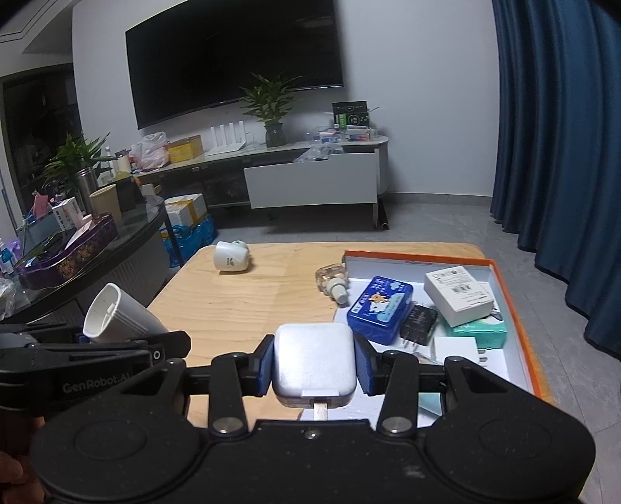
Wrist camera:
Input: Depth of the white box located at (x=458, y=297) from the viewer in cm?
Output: 28.7 cm
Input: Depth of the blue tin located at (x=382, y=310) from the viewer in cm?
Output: 32.0 cm
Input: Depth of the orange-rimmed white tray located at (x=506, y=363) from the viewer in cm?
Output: 25.9 cm
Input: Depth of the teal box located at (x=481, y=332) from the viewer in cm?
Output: 27.3 cm
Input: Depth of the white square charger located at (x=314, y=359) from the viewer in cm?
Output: 11.7 cm
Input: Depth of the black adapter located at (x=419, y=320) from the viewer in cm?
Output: 31.2 cm
